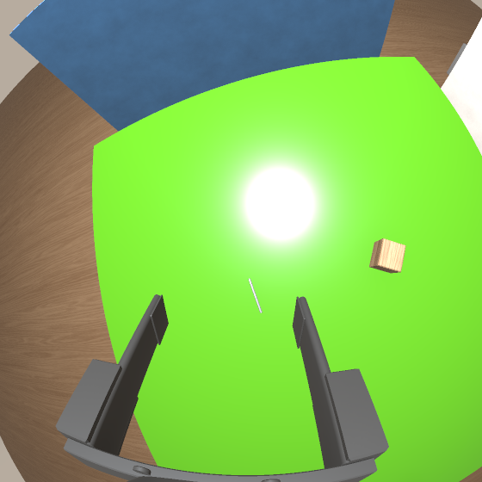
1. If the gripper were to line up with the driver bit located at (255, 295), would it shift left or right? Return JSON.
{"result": "right"}
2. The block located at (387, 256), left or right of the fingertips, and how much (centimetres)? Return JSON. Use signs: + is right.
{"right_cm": 19}
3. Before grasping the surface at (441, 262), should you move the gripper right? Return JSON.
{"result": true}
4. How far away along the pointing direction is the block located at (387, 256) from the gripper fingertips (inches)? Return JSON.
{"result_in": 5}
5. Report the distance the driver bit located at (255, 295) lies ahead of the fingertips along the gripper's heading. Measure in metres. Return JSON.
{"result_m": 0.15}
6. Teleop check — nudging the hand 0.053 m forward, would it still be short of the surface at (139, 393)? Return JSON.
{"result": true}
